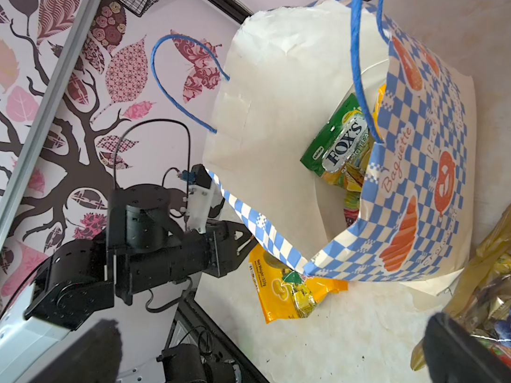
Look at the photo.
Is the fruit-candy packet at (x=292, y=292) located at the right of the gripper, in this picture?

Yes

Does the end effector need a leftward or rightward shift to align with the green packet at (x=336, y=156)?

Right

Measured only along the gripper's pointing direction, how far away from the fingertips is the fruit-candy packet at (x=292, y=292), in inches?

11.7 in

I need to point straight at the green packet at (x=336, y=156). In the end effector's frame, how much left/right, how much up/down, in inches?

Right by 3.9 in / down by 5.6 in

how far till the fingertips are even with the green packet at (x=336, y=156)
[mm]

401 mm

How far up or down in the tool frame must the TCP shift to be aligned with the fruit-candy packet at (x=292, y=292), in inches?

Down by 12.5 in

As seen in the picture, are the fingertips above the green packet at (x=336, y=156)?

No

